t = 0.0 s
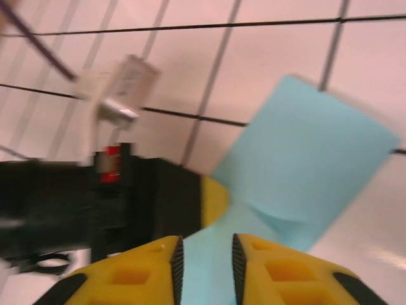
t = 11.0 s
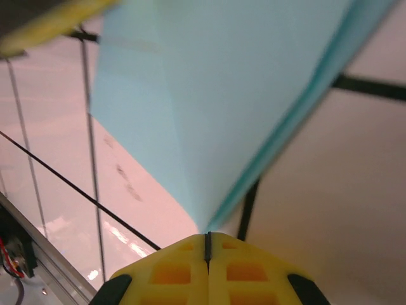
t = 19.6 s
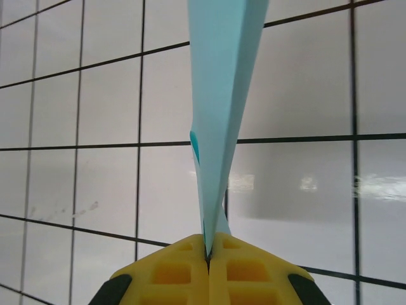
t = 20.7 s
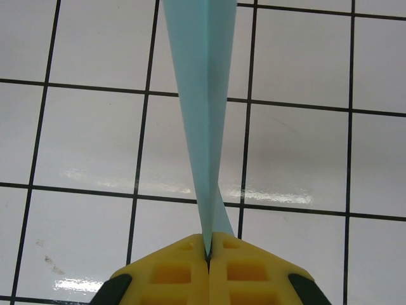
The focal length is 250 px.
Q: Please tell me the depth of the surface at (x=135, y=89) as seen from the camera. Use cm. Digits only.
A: 24.4
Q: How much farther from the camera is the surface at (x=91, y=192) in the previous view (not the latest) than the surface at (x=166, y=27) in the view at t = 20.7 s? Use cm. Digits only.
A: 4.7
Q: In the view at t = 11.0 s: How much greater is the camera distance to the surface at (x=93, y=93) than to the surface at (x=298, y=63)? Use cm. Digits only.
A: 6.2
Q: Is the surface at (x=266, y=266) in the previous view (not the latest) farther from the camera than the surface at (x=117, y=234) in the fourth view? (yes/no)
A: no
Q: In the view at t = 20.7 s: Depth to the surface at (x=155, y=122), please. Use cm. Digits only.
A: 24.1
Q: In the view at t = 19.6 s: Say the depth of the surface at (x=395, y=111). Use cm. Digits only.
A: 17.2
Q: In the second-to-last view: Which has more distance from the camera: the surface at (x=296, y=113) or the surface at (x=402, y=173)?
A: surface at (x=296, y=113)
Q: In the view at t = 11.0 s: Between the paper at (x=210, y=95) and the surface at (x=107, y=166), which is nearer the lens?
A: paper at (x=210, y=95)
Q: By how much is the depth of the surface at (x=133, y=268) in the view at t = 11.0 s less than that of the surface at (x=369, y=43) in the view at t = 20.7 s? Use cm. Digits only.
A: 18.4
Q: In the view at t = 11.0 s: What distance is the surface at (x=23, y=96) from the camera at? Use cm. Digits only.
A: 18.4
